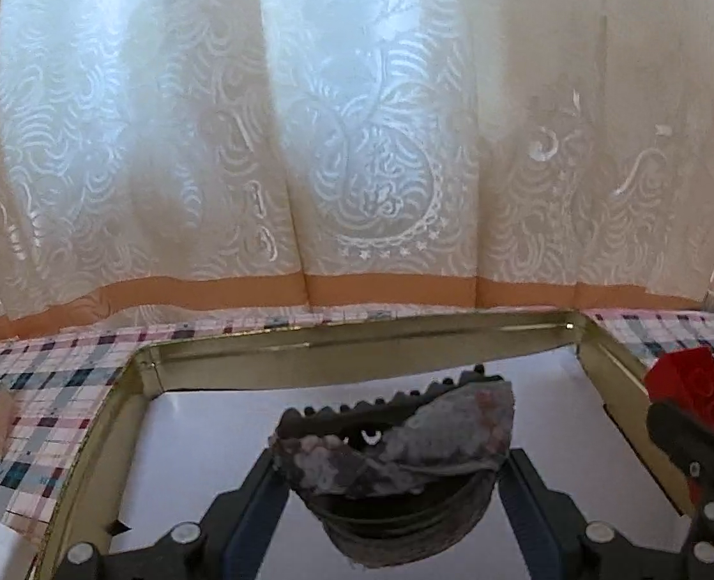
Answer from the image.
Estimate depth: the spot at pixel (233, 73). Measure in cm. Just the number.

24.0

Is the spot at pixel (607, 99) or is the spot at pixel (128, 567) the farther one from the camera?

spot at pixel (607, 99)

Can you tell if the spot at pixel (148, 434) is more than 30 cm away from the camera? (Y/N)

N

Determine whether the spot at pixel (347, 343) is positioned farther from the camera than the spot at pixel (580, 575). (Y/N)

Y

